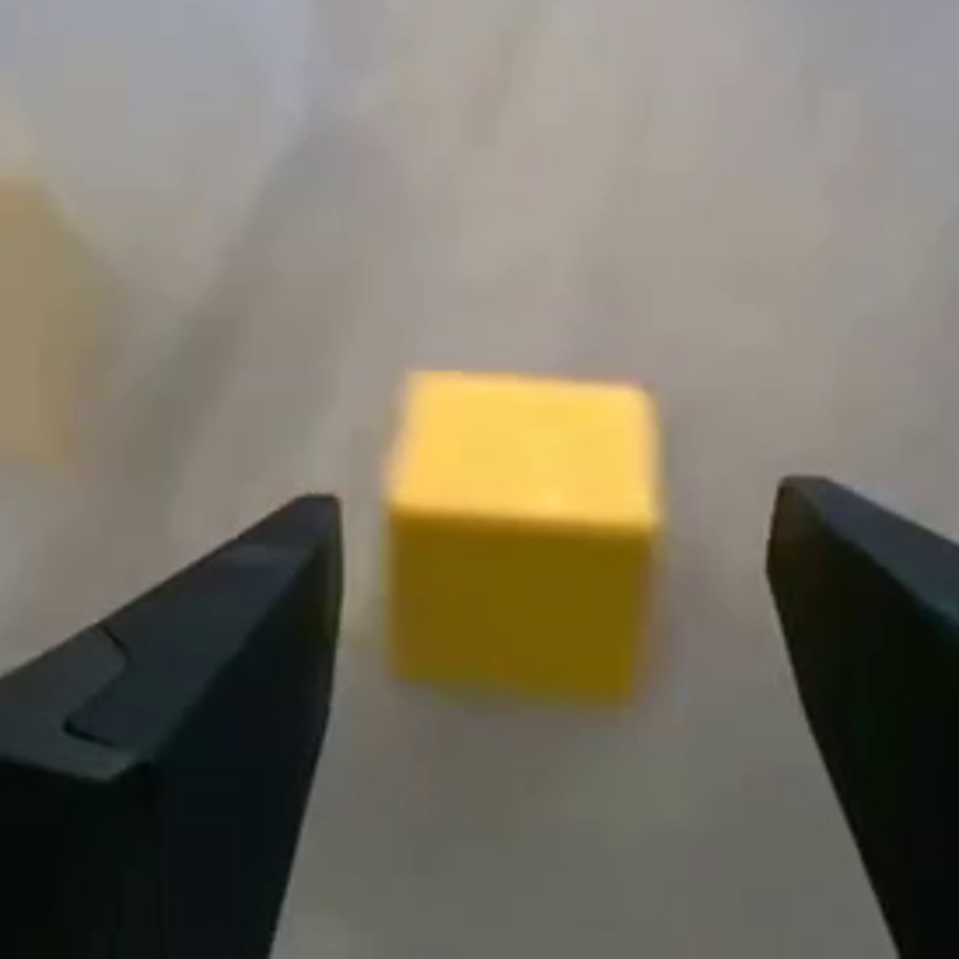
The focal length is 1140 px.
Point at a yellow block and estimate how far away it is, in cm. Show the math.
Position in the image: (519, 533)
Edges: (508, 695), (534, 374)
Apparent size = √((534 - 508)² + (695 - 374)²) = 322 px
Physical size ≈ 3.7 cm
Distance = focal length · physical size / apparent size = 1140 · 3.7 / 322 = 13.1 cm
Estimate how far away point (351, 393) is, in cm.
15.2
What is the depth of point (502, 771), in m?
0.14
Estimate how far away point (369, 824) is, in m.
0.14
